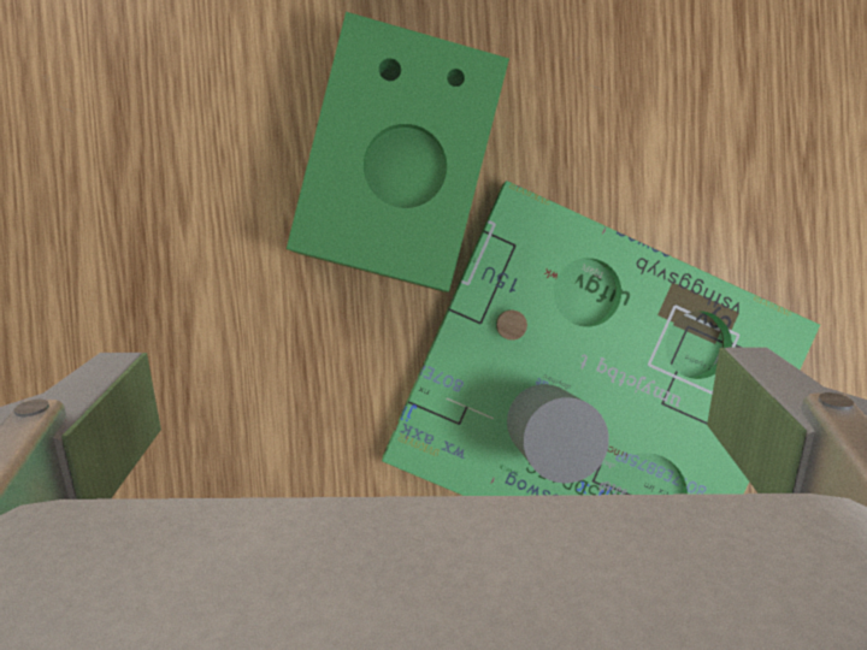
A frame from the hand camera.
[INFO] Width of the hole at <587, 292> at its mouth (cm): 4.2
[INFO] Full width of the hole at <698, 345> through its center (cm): 4.2
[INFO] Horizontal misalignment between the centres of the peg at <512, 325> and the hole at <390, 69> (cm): 15.6
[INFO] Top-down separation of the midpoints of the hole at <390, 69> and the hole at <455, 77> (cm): 3.6
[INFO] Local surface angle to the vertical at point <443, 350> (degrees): 90
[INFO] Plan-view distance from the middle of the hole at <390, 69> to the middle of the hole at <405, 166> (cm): 5.2
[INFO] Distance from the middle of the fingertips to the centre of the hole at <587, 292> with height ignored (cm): 11.0
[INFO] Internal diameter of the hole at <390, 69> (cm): 1.2
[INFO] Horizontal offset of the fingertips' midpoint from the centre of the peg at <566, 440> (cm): 10.1
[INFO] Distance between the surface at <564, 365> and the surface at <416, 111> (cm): 17.1
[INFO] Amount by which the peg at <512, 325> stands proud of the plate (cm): 0.6
